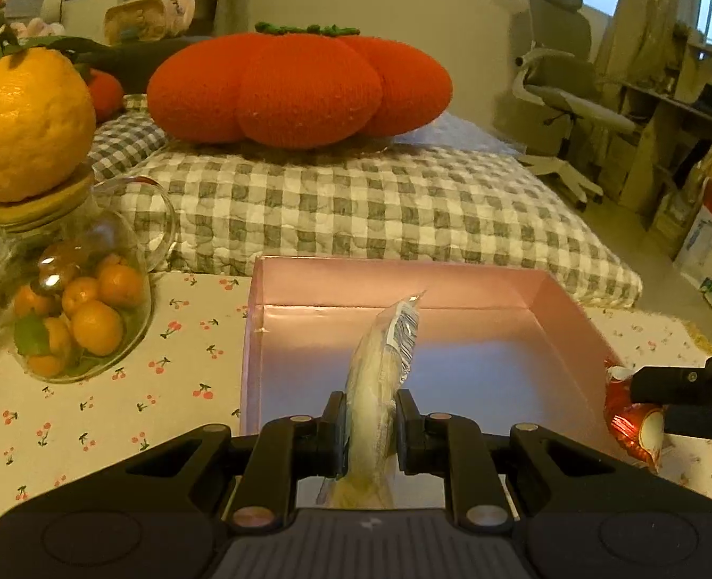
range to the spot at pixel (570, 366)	0.29 m
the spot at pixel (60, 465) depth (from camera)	0.17 m
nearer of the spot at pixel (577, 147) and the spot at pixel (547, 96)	the spot at pixel (547, 96)
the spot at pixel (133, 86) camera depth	0.61 m
